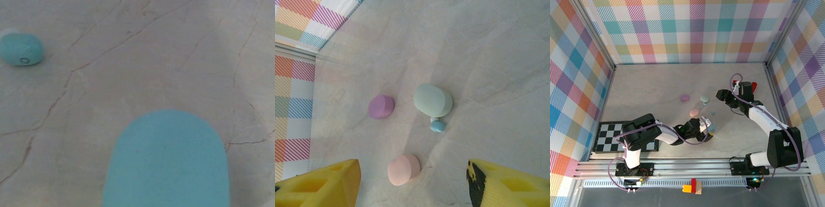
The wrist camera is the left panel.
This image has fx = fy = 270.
Prompt: Straight-line distance, the blue case near <165, 196> to the point at <59, 35>, in inches?
Response: approx. 4.6 inches

Prompt: How far is the point at <101, 125> away from the point at <127, 3>, in inches?
Response: approx. 3.4 inches

Prompt: Is the point at <53, 16> nearer to the camera than the blue case near <165, 196>, or the other way round?
Response: the blue case near <165, 196>

